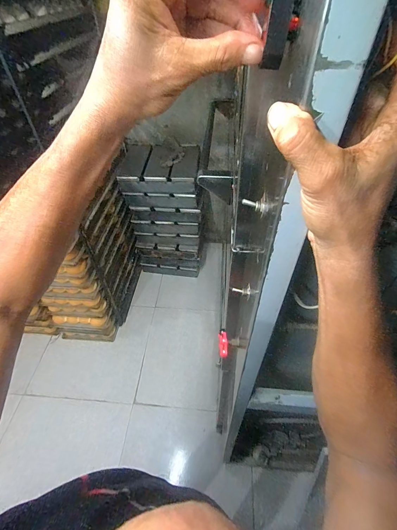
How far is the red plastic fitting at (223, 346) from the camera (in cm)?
49.7
